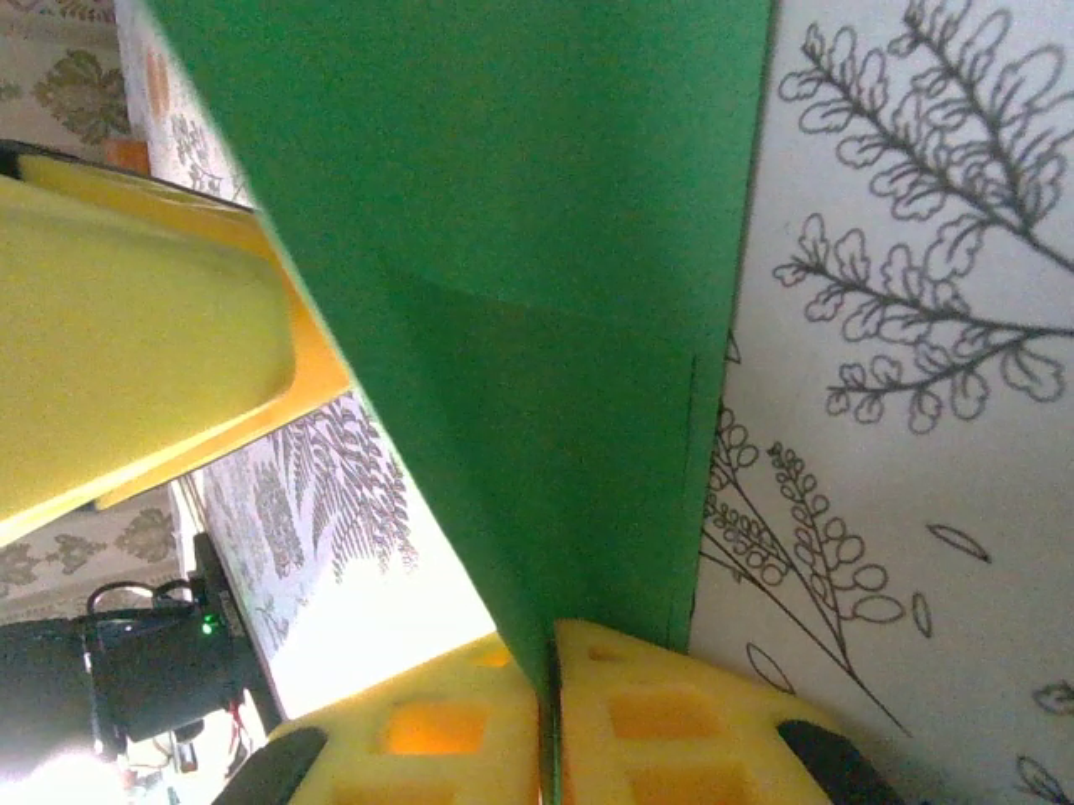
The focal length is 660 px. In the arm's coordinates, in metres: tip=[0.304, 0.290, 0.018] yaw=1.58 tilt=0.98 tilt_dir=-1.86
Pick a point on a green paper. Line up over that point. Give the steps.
Green paper: pixel (500, 185)
Where the gripper would land: (595, 633)
Offset right in the image ≈ 0.002 m
Offset up in the image ≈ 0.063 m
Image right, in the arm's axes = (cos(yaw), sin(yaw)) = (cos(1.58), sin(1.58)) = (-0.009, 1.000)
Image up, in the arm's axes = (-sin(yaw), cos(yaw)) = (-1.000, -0.009)
Move = offset right × image right + offset up × image up = 0.002 × (-0.009, 1.000) + 0.063 × (-1.000, -0.009) = (-0.063, 0.001) m
Goal = tip + move = (0.304, 0.290) + (-0.063, 0.001) = (0.241, 0.291) m
Length of the move = √((-0.063)² + 0.001²) = 0.063 m
Lined up already (within 0.02 m)? 0.063 ≥ 0.02, so no
